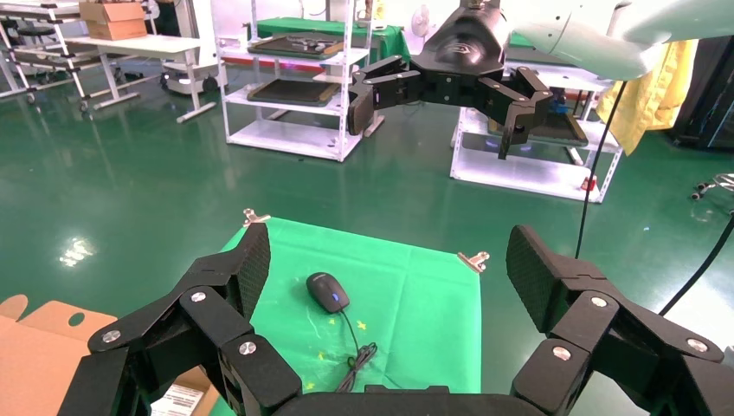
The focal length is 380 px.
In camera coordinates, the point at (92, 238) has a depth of 1.91 m.
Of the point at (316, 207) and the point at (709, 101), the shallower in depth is the point at (316, 207).
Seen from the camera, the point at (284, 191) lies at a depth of 2.37 m.
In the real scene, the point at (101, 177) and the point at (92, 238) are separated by 0.69 m, point to point.
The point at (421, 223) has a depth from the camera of 2.15 m.
